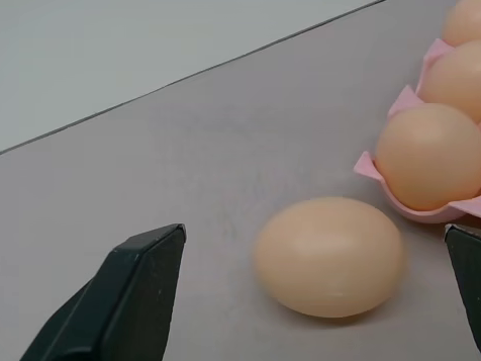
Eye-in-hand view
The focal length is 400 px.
Prompt: Would you mind estimating how wide the loose egg seen at x=328, y=258 is? Reply in plain English.
Response: To fit around the loose egg seen at x=328, y=258, the fingers should spread 1.8 in.

